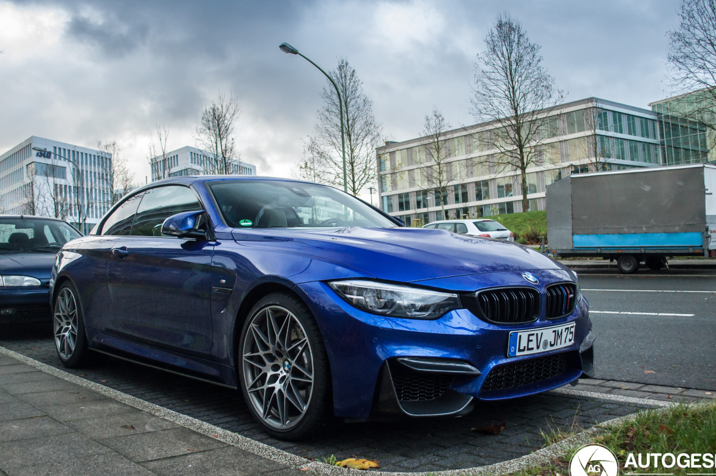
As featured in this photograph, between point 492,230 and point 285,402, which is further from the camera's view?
point 492,230

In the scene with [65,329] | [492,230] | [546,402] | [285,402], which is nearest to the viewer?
[285,402]

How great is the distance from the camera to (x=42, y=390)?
13.1 ft

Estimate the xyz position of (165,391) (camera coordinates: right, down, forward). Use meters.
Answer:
(-1.38, 1.10, 4.24)

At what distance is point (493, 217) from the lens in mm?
52026

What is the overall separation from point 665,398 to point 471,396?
5.84ft

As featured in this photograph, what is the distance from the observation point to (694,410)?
2.84 m

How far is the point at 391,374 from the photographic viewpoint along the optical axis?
2.65 meters

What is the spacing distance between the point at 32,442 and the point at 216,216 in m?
1.57

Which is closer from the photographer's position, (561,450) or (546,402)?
(561,450)

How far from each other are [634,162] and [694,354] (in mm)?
66886

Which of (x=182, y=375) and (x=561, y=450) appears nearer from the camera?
(x=561, y=450)

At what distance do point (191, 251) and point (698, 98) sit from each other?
103 ft

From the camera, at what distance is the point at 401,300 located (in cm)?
270

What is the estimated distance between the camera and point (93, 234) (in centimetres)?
530

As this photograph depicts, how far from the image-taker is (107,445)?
9.30 feet

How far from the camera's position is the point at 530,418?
10.8 feet

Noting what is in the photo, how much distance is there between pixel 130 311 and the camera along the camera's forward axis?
4203 millimetres

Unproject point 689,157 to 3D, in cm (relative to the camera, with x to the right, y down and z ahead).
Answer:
(3364, -818, 5917)

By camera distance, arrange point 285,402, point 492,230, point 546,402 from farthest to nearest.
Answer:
point 492,230, point 546,402, point 285,402

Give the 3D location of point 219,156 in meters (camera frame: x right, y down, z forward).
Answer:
(-7.51, -4.40, 31.96)

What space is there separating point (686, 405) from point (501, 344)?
1053 millimetres

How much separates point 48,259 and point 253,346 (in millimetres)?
5165
